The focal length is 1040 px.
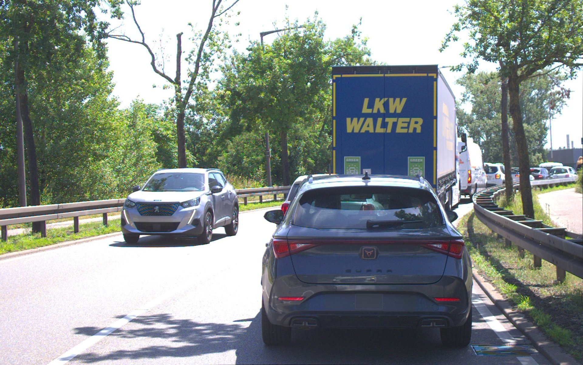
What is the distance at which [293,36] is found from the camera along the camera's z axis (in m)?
46.5

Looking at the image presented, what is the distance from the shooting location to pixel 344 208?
314 inches

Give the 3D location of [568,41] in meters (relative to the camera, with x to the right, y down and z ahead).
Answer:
(5.39, -2.62, 20.07)

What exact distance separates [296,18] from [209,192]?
26.8m

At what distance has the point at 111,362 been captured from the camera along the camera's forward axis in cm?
821

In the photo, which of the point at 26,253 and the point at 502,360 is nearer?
the point at 502,360

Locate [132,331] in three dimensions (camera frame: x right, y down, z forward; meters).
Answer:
(-1.46, 1.41, 9.64)

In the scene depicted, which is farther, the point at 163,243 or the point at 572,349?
the point at 163,243

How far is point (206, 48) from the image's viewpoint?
34.5 m

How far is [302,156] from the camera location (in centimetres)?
5786

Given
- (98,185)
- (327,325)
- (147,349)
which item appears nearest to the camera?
(327,325)

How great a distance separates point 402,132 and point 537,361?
17.2 metres

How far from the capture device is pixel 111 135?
36675 mm

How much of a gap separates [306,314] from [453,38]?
14159mm

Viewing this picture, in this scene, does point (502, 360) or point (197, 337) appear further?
point (197, 337)

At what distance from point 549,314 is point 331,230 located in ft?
9.88

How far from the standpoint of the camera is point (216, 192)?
863 inches

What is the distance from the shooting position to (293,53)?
4711cm

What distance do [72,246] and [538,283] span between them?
35.0 ft

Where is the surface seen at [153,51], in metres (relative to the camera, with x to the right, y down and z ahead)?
(-4.51, -4.19, 34.46)

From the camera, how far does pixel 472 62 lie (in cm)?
2212

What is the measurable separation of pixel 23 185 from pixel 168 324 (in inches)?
1043

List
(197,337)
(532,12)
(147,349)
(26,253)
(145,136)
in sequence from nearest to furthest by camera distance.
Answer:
(147,349) < (197,337) < (26,253) < (532,12) < (145,136)
